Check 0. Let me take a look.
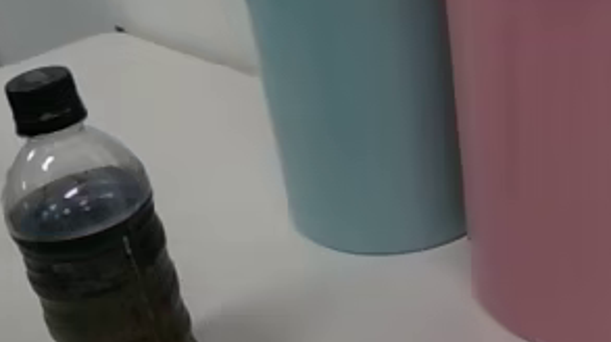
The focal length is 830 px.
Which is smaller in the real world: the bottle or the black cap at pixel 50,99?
the black cap
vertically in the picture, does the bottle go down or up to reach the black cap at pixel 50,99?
up
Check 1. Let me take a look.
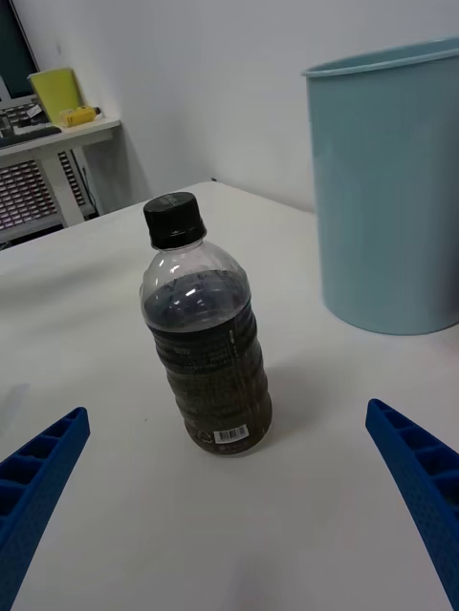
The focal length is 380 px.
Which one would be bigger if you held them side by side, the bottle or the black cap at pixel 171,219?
the bottle
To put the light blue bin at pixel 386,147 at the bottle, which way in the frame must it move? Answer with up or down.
down
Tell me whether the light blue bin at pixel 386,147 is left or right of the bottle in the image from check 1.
right
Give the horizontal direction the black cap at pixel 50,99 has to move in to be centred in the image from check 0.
right
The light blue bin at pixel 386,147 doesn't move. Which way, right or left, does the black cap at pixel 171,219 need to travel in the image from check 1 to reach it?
right
